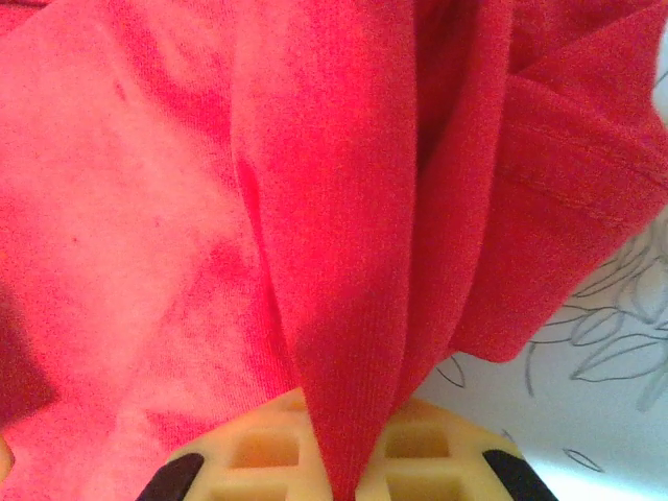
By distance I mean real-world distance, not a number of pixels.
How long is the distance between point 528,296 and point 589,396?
0.026 metres

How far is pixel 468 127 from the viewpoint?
0.248 ft

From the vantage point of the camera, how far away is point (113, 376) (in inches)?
4.79

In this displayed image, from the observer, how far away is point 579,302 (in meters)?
0.084

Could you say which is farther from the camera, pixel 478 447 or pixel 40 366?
pixel 40 366

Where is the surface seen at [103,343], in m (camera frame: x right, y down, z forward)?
(-0.070, 0.028, 0.122)

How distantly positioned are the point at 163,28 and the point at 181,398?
0.315 feet

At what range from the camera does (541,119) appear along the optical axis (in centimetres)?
7.9

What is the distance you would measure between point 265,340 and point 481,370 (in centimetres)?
5.2

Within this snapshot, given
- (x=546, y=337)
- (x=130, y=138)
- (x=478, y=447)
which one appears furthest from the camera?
(x=130, y=138)

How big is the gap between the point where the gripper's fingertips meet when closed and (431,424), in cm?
2.7

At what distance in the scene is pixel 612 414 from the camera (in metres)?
0.083

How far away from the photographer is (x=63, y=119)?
4.54 inches

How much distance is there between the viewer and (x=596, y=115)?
0.076 metres

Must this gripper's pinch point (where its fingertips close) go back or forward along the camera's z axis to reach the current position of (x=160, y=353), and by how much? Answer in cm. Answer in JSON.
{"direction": "forward", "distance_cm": 1.9}

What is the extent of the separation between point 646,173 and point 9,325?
0.569 feet

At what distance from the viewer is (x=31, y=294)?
0.411 ft

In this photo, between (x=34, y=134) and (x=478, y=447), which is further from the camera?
(x=34, y=134)

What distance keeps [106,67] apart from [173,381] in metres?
0.086

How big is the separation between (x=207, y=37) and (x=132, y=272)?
66mm

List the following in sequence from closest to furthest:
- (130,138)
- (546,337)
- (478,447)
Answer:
(478,447), (546,337), (130,138)

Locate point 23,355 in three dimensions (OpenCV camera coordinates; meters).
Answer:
(-0.100, 0.034, 0.129)

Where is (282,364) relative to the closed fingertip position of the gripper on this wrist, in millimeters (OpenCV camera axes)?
(-15, -8, 6)

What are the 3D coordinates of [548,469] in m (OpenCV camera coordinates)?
(0.047, 0.048, 0.089)

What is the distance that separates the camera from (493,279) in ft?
0.272

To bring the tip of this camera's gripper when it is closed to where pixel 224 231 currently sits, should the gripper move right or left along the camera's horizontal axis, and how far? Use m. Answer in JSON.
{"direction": "left", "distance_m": 0.030}

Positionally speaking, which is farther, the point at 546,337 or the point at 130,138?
the point at 130,138
